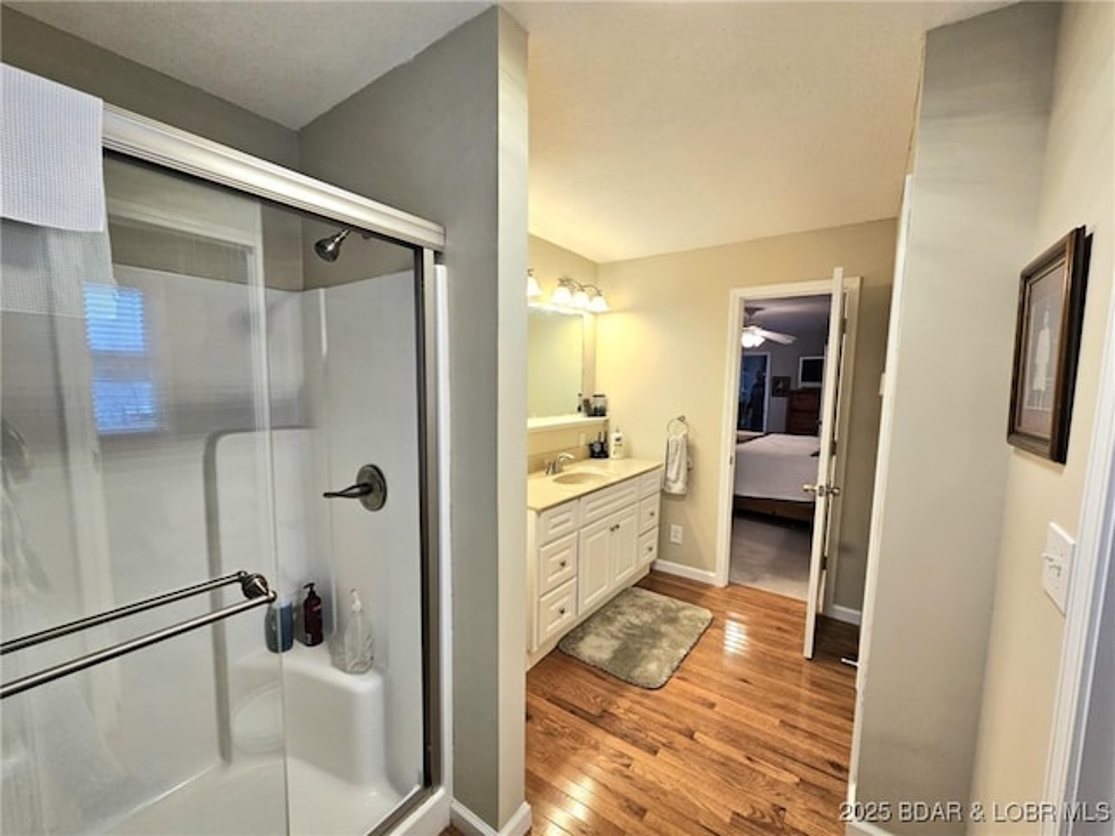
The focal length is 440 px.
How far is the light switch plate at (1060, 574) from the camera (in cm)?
77.7
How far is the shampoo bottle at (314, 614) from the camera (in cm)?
171.7
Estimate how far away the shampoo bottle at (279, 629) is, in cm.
159.1
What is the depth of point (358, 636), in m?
1.571
